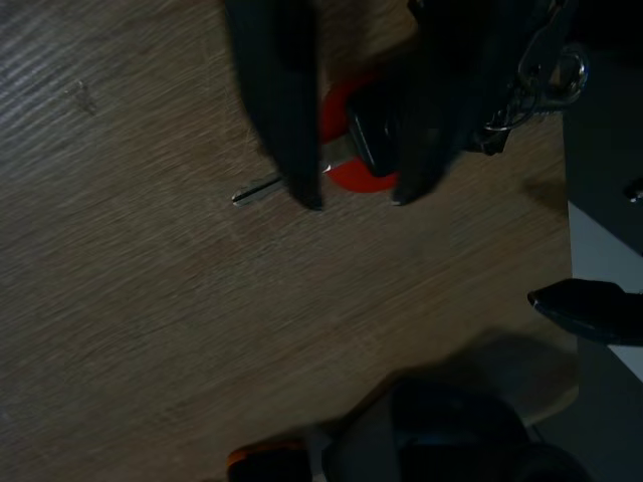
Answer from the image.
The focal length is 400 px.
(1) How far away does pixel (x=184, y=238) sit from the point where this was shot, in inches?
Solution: 6.2 inches.
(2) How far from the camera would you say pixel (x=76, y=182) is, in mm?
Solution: 134 millimetres.
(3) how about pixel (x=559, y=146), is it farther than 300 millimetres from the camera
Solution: No.
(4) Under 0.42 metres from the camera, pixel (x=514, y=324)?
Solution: Yes.
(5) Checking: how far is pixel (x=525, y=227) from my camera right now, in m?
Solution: 0.196 metres.
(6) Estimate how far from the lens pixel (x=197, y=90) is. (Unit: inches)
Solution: 4.8 inches.
